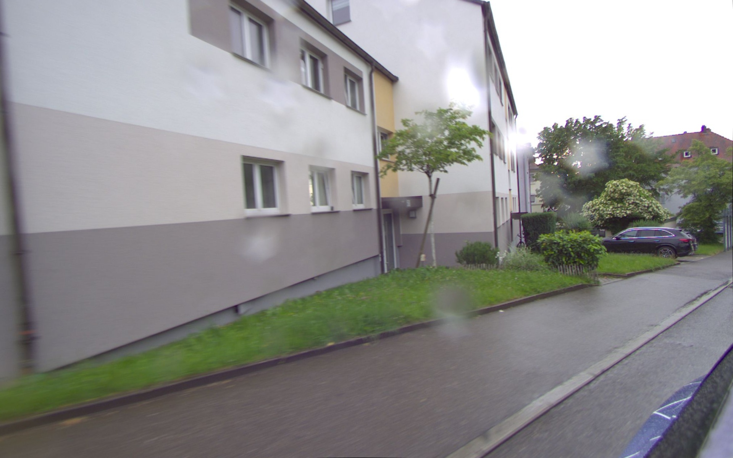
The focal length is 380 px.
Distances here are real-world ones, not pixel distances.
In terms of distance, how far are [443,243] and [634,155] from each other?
49025mm

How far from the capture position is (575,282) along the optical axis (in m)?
8.81

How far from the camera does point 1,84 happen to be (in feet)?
11.9

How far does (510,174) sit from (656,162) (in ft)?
121

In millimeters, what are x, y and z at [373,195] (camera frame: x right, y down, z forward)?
(389, -863, 11838)

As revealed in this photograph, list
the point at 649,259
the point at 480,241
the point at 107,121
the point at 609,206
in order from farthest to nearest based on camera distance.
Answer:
the point at 609,206 > the point at 649,259 > the point at 480,241 > the point at 107,121

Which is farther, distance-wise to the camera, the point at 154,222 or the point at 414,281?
the point at 414,281

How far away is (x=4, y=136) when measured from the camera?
12.0ft

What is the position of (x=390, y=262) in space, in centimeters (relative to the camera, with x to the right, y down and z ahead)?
(100, 128, 1319)

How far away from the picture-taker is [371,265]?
38.7 feet

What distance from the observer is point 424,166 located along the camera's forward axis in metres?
9.65

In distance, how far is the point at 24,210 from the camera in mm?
3809

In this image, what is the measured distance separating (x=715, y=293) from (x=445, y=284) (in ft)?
21.4

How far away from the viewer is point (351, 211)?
10.4 metres

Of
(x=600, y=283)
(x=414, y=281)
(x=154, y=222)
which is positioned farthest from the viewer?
(x=600, y=283)

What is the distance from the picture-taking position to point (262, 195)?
24.3 ft

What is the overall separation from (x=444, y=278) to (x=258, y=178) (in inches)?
179

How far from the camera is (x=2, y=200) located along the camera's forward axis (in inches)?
144

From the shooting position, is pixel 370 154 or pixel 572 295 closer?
pixel 572 295

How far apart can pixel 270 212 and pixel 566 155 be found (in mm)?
41604

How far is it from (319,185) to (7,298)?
6.28 m

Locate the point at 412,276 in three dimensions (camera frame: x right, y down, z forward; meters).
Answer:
(1.09, 1.06, 8.00)

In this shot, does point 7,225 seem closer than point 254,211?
Yes
